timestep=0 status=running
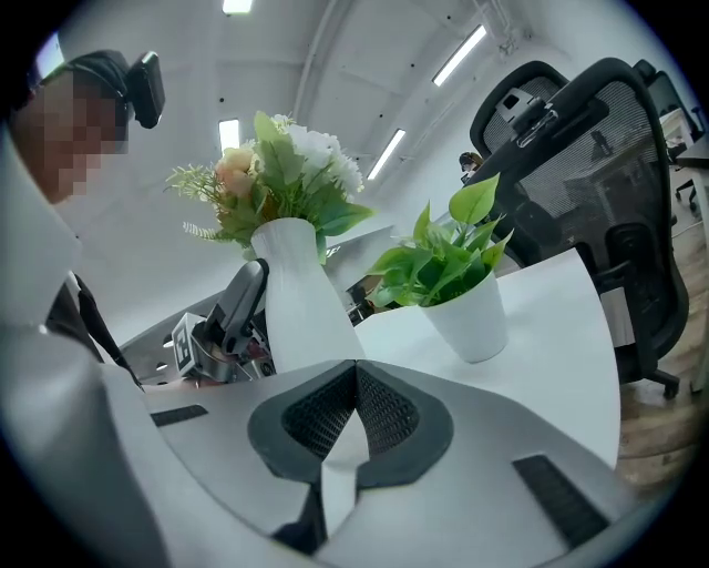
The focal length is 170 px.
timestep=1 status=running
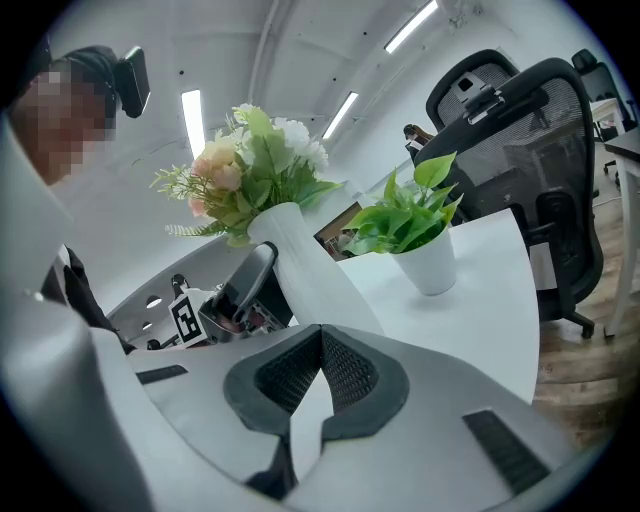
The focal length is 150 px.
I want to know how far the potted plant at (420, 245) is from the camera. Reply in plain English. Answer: The potted plant at (420, 245) has a depth from the camera of 192 mm.
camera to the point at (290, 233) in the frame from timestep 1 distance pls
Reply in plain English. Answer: As far as I can tell, the point at (290, 233) in the frame from timestep 1 is 163 mm from the camera.
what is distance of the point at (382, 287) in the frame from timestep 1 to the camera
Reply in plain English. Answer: The range from the camera to the point at (382, 287) in the frame from timestep 1 is 353 mm.
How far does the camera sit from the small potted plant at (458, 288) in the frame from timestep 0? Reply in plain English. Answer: Seen from the camera, the small potted plant at (458, 288) in the frame from timestep 0 lies at a depth of 170 mm.
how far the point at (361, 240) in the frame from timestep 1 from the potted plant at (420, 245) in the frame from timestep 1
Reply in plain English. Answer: A string stretched from the point at (361, 240) in the frame from timestep 1 to the potted plant at (420, 245) in the frame from timestep 1 would measure 101 mm.
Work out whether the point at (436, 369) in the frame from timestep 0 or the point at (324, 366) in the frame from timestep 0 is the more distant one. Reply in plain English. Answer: Of the two, the point at (436, 369) in the frame from timestep 0 and the point at (324, 366) in the frame from timestep 0, the farther is the point at (436, 369) in the frame from timestep 0.
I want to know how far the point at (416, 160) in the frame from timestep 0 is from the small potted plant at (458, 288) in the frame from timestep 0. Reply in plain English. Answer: Taking depth into account, the point at (416, 160) in the frame from timestep 0 and the small potted plant at (458, 288) in the frame from timestep 0 are 4719 mm apart.
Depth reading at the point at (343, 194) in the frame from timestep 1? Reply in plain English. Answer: The point at (343, 194) in the frame from timestep 1 lies at roughly 5012 mm from the camera.
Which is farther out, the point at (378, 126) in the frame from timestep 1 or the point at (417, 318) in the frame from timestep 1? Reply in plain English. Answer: Between the point at (378, 126) in the frame from timestep 1 and the point at (417, 318) in the frame from timestep 1, the one lying at greater depth is the point at (378, 126) in the frame from timestep 1.
